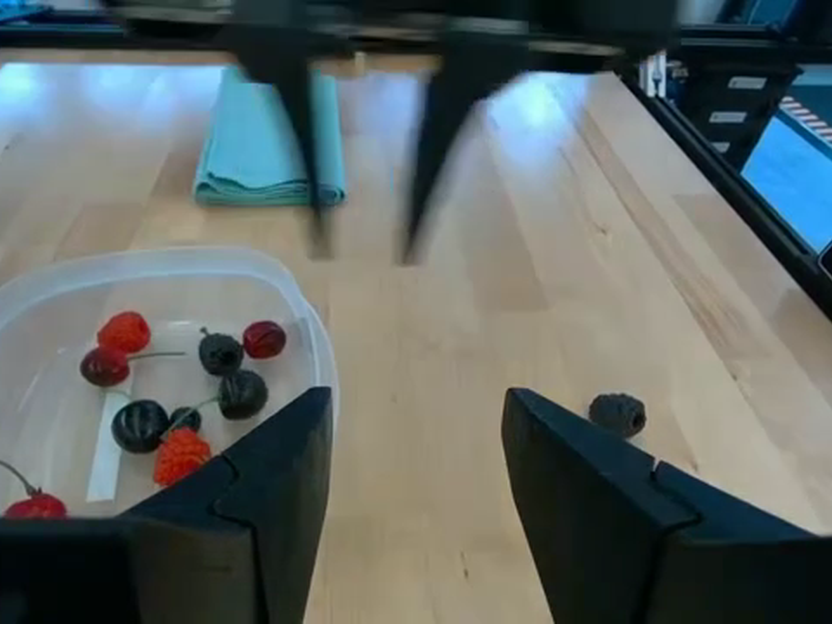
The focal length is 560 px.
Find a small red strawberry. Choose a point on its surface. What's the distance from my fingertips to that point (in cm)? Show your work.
Where the fingertips would meet: at (419, 417), depth: about 11.0 cm
Small red strawberry: at (125, 331), depth: about 30.5 cm
Ahead = object depth - fingertip depth = 30.5 - 11.0 = 19.5 cm
Right of the fingertips: about -14.2 cm
Down from the fingertips: about -1.2 cm
Straight-line distance = sqrt(ahead^2 + right^2 + down^2) = sqrt(19.5^2 + (-14.2)^2 + (-1.2)^2) = 24.2 cm
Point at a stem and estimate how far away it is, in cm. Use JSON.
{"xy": [33, 491], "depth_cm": 24.9}
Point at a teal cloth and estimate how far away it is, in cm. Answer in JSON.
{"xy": [248, 170], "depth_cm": 43.0}
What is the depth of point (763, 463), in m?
0.285
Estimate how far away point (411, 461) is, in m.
0.276
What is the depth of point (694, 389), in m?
0.318
